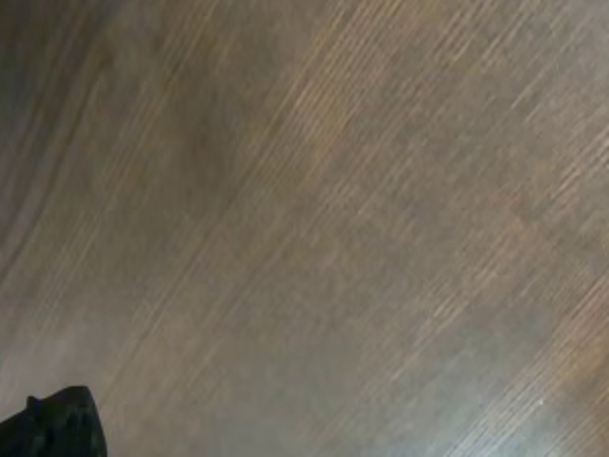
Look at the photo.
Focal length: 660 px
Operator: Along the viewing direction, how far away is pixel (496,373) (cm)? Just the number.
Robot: 29.0
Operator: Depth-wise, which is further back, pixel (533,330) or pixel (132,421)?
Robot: pixel (132,421)
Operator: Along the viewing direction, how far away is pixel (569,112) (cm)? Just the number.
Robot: 23.2
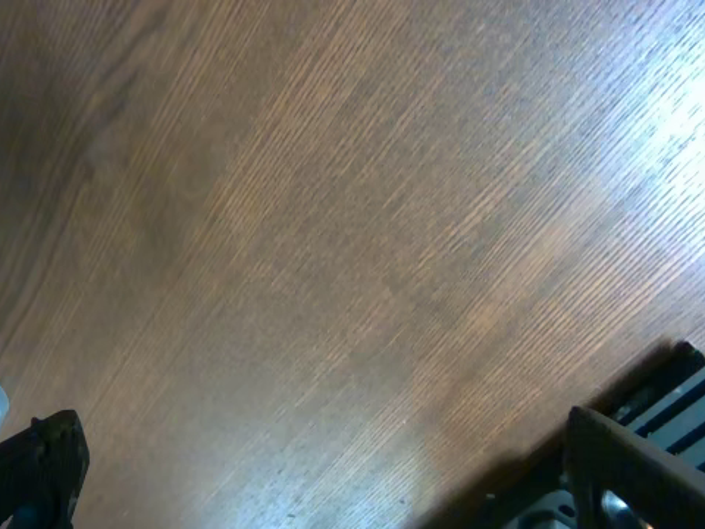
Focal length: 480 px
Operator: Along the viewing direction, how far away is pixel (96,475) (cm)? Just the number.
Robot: 34.8
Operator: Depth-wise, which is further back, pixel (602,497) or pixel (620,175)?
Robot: pixel (620,175)
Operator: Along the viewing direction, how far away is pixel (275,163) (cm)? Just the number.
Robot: 25.5
